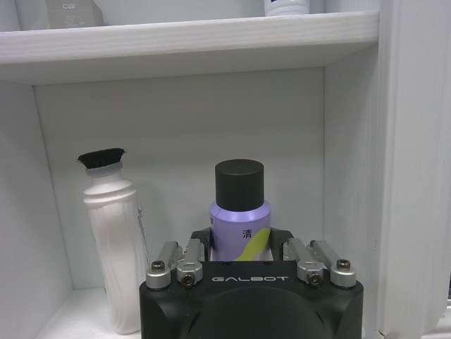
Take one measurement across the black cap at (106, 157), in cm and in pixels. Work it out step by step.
Real size ≈ 2.9 cm
Edge pixels: (82, 162), (122, 154)
Apparent size = sqrt((122 - 82)^2 + (162 - 154)^2) = 41 px
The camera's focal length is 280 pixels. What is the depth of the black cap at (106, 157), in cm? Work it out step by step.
Distance from the camera = focal length * real size / apparent size = 280 * 2.9 / 41 = 19.8 cm
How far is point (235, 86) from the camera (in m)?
0.254
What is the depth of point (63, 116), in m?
0.253
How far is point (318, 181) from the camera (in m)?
0.276
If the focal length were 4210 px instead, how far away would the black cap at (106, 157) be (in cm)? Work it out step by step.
Distance from the camera = focal length * real size / apparent size = 4210 * 2.9 / 41 = 297.8 cm
